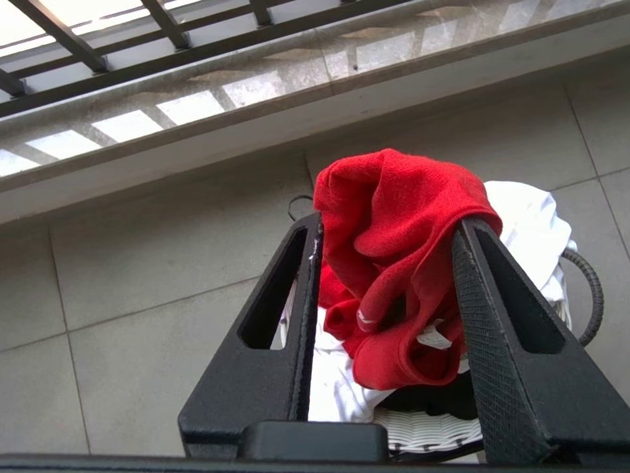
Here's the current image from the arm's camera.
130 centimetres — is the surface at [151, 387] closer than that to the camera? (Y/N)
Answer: Y
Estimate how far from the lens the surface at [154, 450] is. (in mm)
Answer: Around 967 millimetres
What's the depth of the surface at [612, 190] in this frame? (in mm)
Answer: Around 925 millimetres
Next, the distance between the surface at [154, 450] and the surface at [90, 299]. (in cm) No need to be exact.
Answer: Around 37 centimetres
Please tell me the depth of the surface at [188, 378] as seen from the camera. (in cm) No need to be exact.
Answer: Around 99 centimetres
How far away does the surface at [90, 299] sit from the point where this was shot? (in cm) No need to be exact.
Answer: Around 103 centimetres
